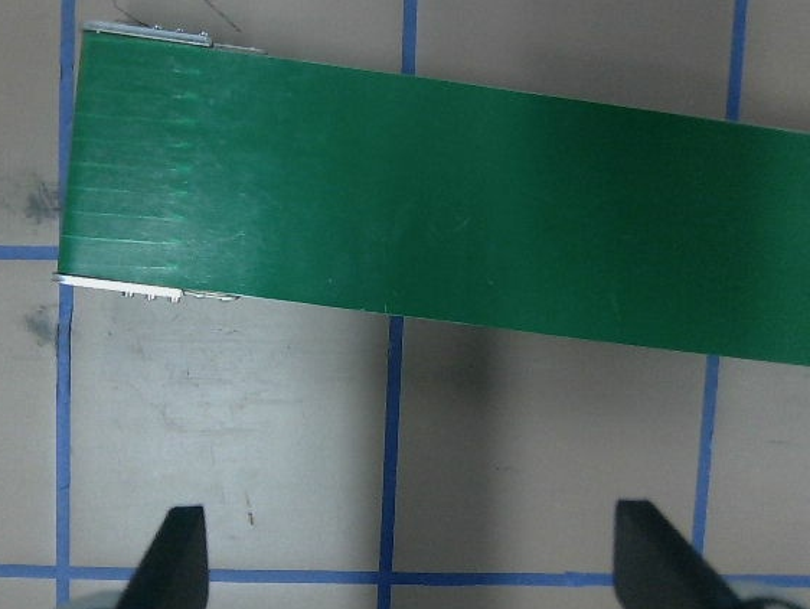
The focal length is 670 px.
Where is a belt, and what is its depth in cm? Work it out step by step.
Pixel: (434, 191)
Opposite edges: (431, 318), (460, 84)
Span in pixels = √((460 - 431)² + (318 - 84)²) = 236 px
Physical span ≈ 14.9 cm
Distance = focal length · physical span / span in pixels = 670 · 14.9 / 236 = 42.3 cm
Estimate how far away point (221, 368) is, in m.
0.490
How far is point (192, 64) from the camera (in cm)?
41.0
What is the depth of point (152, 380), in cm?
48.9
